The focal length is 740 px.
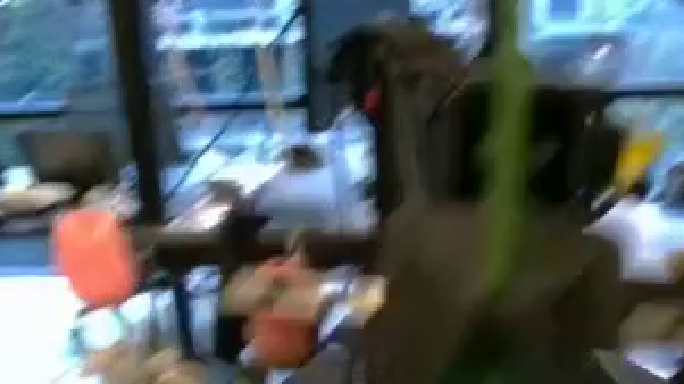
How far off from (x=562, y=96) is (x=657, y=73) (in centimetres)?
337.7

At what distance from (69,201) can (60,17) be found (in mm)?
1523

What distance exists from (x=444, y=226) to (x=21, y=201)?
222.4 centimetres

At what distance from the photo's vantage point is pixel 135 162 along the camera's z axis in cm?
109.7

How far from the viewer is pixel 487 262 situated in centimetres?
18.5

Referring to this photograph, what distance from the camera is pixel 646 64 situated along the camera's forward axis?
3.281 m

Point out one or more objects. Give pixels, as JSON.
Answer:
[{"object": "green stem", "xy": [496, 180]}]

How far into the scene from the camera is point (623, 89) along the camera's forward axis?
10.870 feet

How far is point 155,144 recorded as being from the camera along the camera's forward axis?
109.0 cm

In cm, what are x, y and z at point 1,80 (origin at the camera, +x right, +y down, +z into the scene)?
(-154.0, -49.6, 354.2)

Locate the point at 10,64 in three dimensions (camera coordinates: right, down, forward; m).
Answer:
(-1.490, -0.565, 3.523)

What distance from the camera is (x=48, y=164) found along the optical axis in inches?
93.00

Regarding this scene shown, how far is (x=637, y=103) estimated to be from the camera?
10.898 feet

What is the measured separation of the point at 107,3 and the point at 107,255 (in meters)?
0.772

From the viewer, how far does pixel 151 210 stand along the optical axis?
3.660 ft
